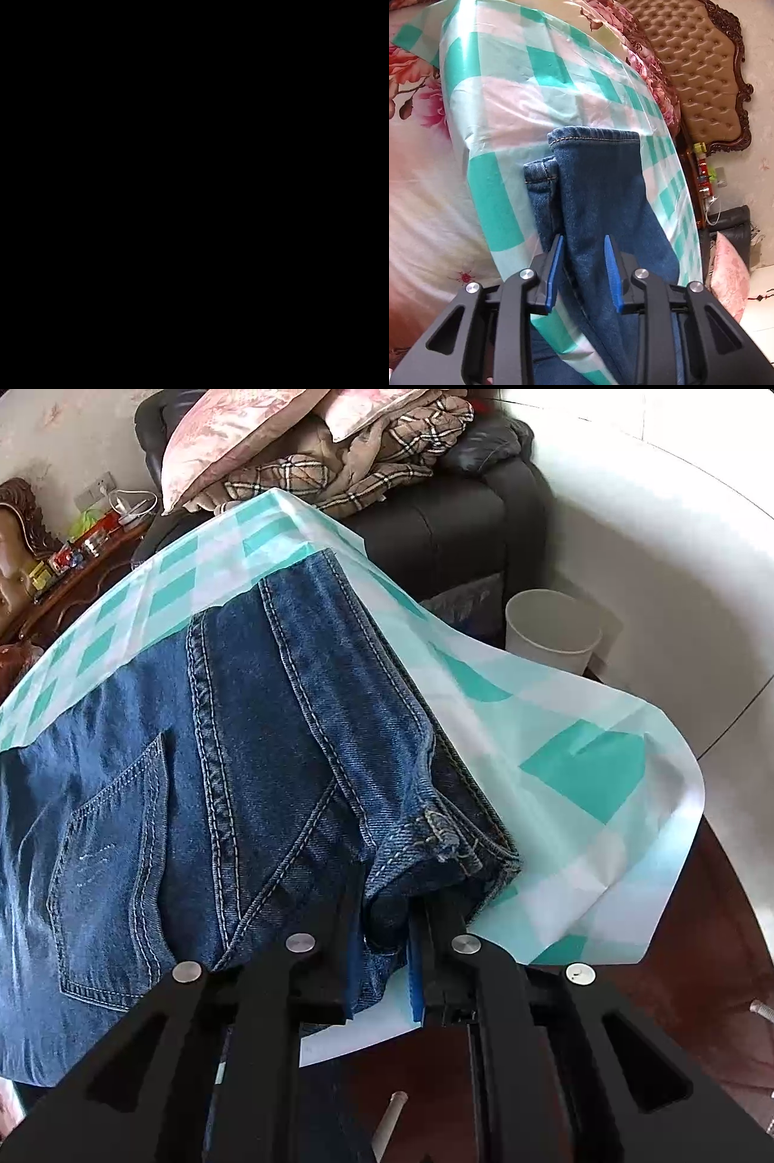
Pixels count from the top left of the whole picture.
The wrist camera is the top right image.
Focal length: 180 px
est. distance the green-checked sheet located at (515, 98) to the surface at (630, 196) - 150 mm
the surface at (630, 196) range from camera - 197 mm
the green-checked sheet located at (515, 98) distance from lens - 116 mm
